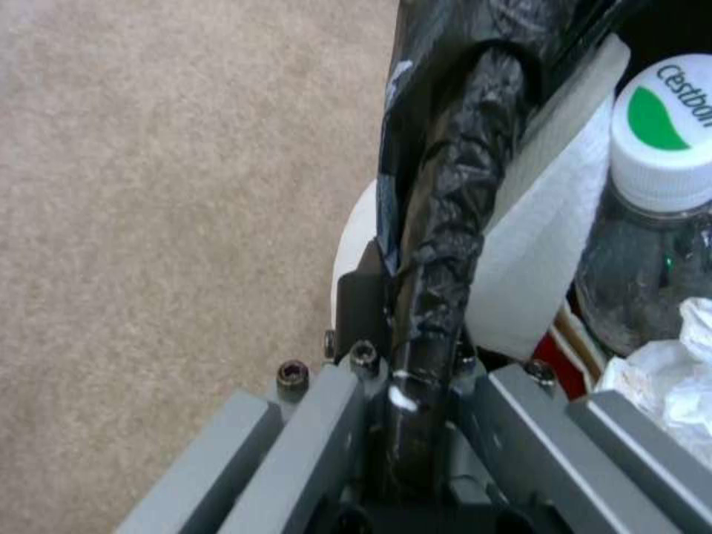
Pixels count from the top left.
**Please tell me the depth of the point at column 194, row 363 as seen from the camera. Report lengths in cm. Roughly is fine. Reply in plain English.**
In camera coordinates, the point at column 194, row 363 has a depth of 36 cm.

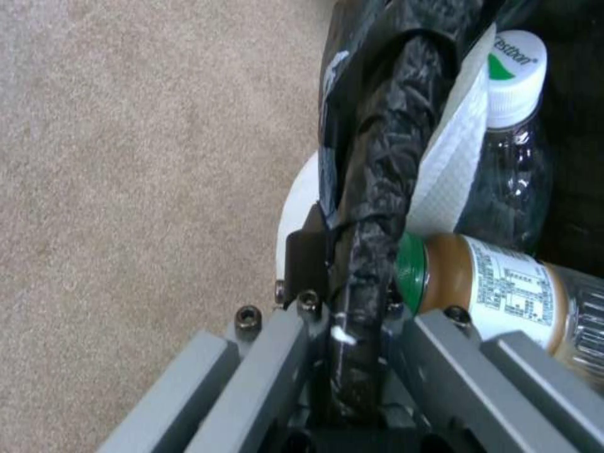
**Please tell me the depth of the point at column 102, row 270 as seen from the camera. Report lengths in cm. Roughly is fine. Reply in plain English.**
In camera coordinates, the point at column 102, row 270 has a depth of 39 cm.

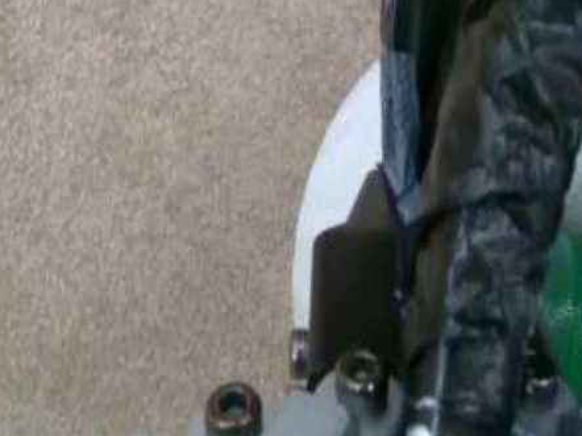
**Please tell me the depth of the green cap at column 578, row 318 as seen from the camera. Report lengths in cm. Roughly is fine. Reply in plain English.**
In camera coordinates, the green cap at column 578, row 318 has a depth of 14 cm.

